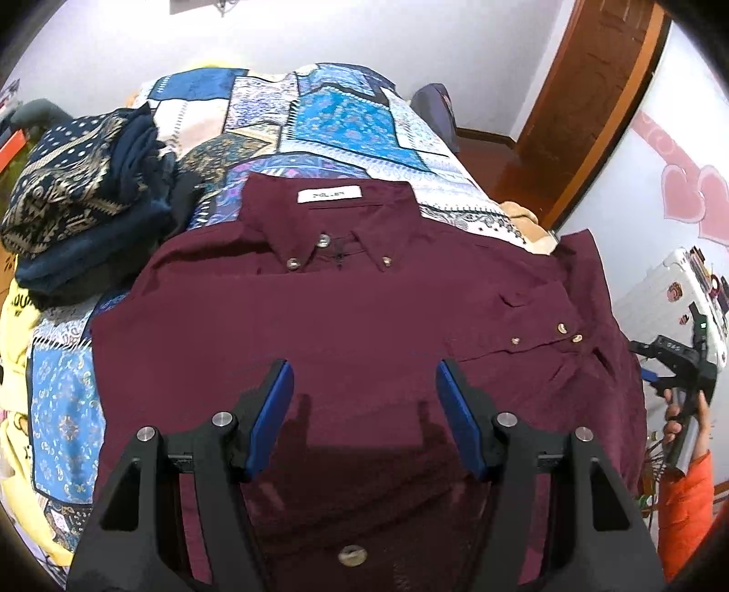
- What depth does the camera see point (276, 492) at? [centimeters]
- 11.3 cm from the camera.
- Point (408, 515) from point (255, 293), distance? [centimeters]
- Approximately 18.9 cm.
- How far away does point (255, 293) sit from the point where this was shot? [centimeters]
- Maybe 21.2 cm.
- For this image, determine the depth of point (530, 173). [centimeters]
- About 162.6 cm.
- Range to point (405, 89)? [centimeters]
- Depth: 128.4 cm.
